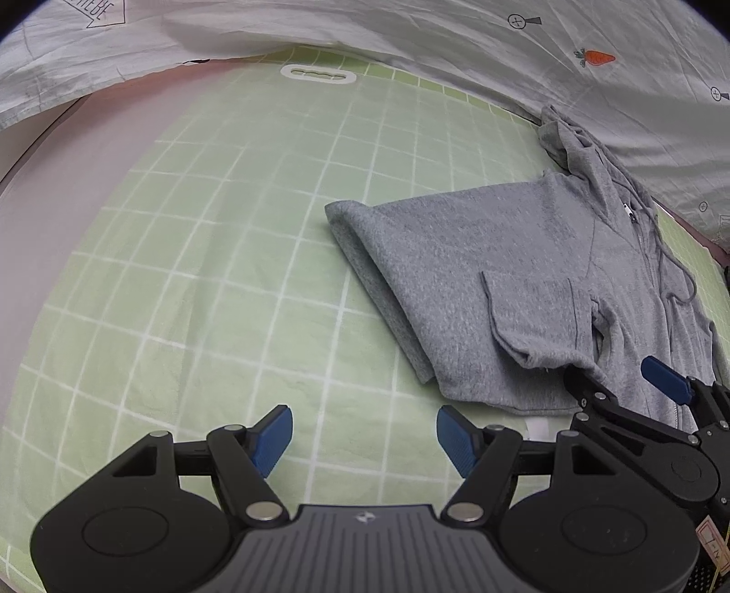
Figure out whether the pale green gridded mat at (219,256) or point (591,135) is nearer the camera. the pale green gridded mat at (219,256)
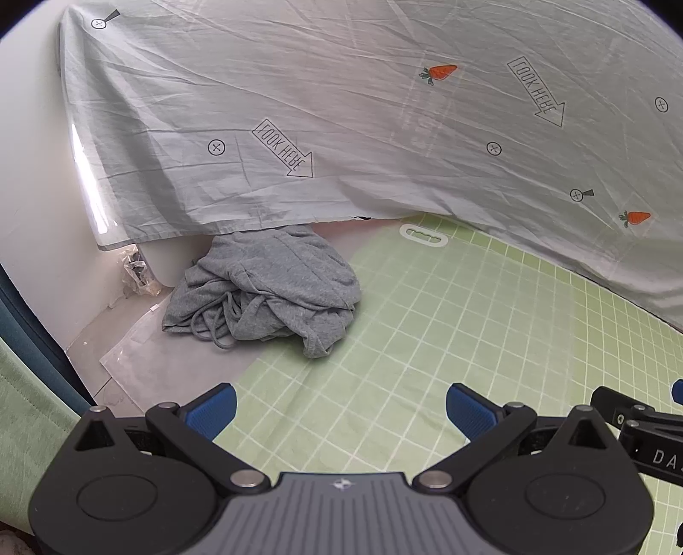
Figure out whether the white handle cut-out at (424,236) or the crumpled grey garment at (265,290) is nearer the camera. the crumpled grey garment
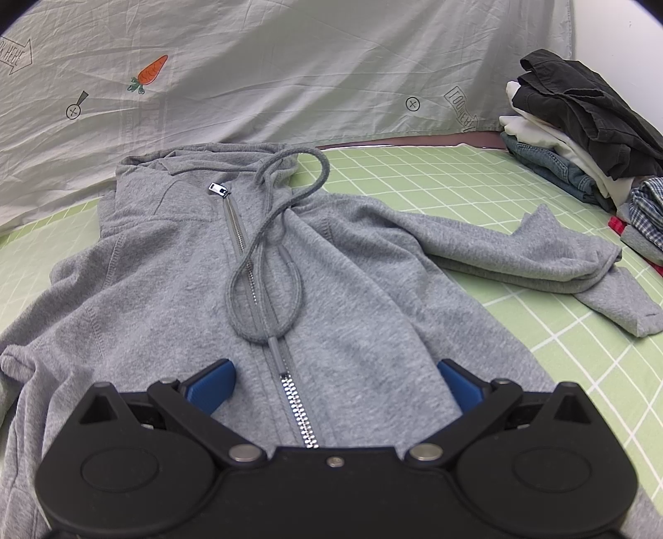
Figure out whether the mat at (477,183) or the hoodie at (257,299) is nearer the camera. the hoodie
